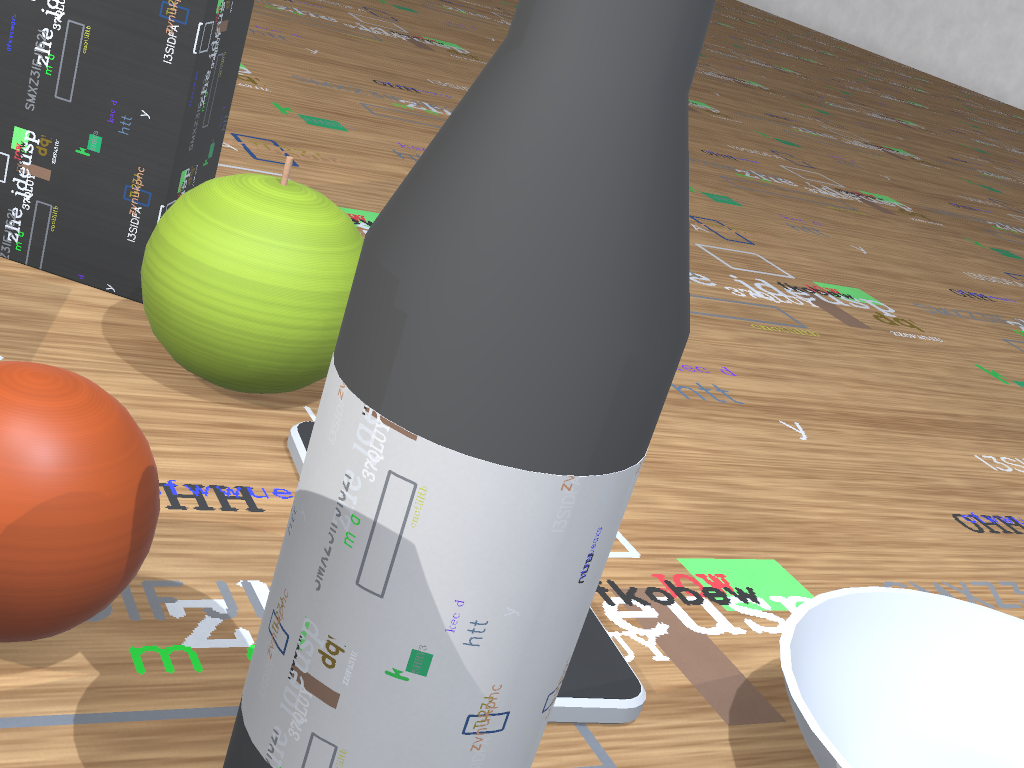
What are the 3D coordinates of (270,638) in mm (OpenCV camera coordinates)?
(-45, 48, 249)

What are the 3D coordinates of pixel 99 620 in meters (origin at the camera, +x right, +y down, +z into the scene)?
(-0.106, 0.061, 0.341)

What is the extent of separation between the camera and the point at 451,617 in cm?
22.7

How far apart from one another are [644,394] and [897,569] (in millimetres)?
335

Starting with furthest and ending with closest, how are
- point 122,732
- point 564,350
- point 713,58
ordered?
point 713,58 → point 122,732 → point 564,350

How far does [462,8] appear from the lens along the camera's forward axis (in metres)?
1.946

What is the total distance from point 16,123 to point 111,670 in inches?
11.15

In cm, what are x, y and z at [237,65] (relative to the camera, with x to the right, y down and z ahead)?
(-11.6, -13.5, 56.4)

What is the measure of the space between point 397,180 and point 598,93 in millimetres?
670

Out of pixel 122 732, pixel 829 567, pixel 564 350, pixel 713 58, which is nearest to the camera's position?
pixel 564 350

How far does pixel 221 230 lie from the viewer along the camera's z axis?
1.487ft

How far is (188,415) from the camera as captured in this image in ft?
1.523

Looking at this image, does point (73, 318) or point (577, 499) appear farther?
point (73, 318)

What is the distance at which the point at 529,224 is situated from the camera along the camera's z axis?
20.9cm

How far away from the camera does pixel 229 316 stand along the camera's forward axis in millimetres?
452

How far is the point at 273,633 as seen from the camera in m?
0.248

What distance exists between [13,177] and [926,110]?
2.555 metres

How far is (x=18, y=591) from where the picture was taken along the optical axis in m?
0.292

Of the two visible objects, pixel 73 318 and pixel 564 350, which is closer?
pixel 564 350

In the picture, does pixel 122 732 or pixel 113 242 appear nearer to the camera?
pixel 122 732

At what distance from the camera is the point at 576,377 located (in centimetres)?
21.3

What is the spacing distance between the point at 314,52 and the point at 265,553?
2.976 ft
